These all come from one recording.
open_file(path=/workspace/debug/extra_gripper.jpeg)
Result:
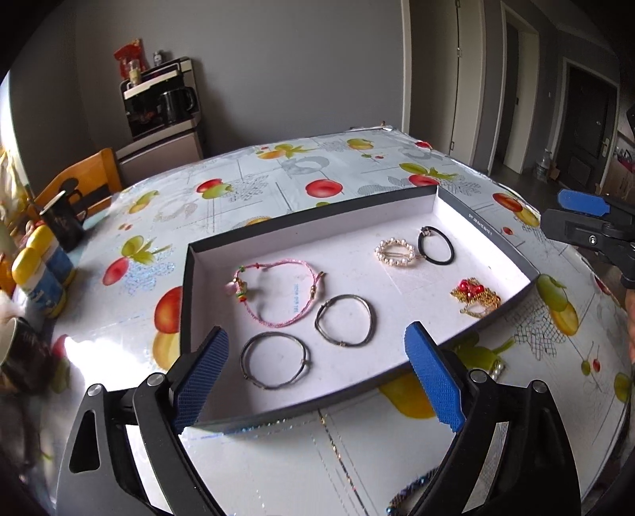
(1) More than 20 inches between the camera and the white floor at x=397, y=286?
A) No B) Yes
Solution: A) No
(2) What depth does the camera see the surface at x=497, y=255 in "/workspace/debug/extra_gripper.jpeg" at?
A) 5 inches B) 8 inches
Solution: B) 8 inches
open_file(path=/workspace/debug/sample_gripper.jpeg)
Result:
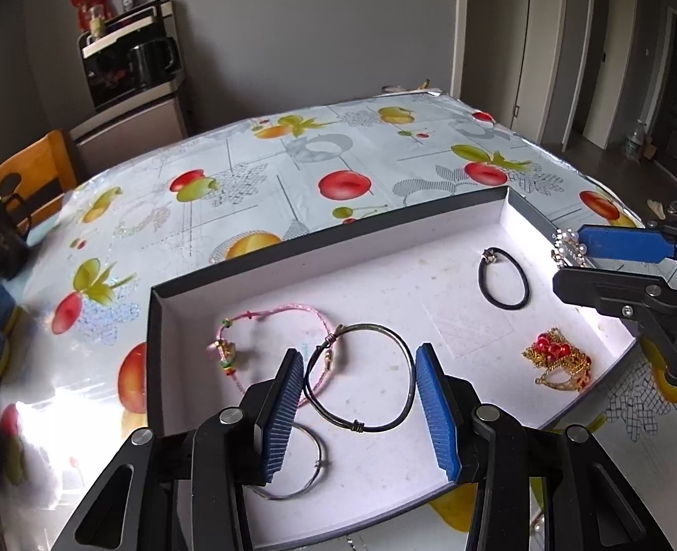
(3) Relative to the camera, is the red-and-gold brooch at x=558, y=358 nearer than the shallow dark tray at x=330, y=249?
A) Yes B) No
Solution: A) Yes
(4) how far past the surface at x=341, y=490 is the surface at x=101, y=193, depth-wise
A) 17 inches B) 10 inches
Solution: B) 10 inches
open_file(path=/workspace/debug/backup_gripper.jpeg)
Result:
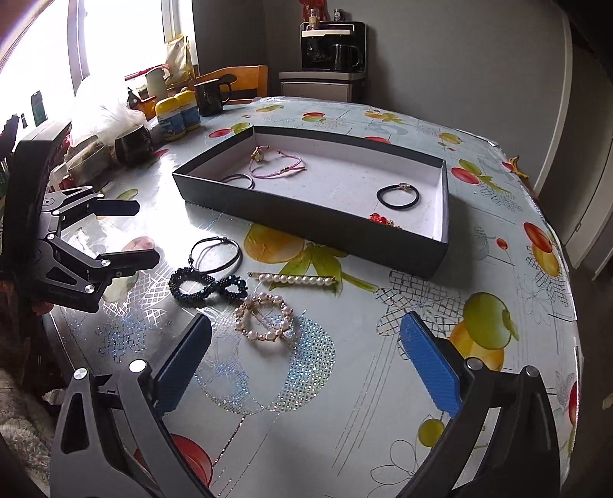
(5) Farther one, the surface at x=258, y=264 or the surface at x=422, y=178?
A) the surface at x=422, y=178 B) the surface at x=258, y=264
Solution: A) the surface at x=422, y=178
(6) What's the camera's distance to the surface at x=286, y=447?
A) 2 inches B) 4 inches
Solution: B) 4 inches
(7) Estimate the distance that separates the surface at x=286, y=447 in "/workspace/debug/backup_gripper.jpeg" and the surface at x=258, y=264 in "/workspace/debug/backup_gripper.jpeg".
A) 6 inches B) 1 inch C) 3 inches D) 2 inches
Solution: A) 6 inches
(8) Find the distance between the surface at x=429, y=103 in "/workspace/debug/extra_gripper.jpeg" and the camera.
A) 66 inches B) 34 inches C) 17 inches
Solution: A) 66 inches
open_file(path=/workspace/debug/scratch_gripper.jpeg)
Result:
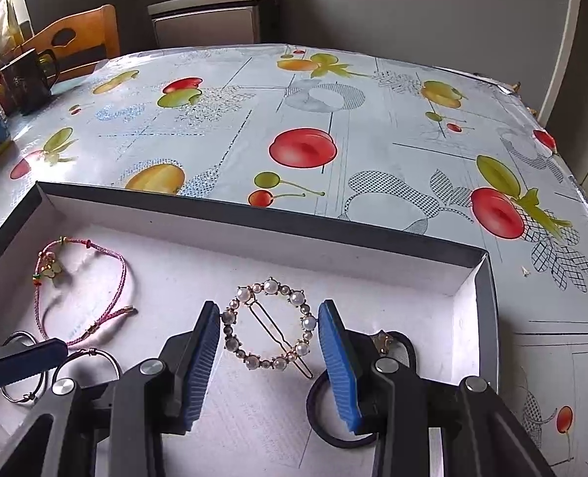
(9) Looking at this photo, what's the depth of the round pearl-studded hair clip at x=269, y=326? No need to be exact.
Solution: 6 inches
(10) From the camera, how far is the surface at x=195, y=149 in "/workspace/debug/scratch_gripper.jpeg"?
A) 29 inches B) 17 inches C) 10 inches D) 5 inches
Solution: C) 10 inches
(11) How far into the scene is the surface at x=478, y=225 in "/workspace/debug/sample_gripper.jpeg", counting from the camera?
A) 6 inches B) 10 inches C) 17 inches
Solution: B) 10 inches
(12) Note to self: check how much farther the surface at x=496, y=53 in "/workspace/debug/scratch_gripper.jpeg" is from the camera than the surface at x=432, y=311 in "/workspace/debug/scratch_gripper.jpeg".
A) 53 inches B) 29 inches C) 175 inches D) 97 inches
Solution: B) 29 inches
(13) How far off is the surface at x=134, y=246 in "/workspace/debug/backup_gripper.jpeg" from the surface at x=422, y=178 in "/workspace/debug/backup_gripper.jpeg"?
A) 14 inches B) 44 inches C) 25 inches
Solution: A) 14 inches
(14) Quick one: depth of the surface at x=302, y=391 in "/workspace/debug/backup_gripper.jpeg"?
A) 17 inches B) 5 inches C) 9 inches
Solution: B) 5 inches
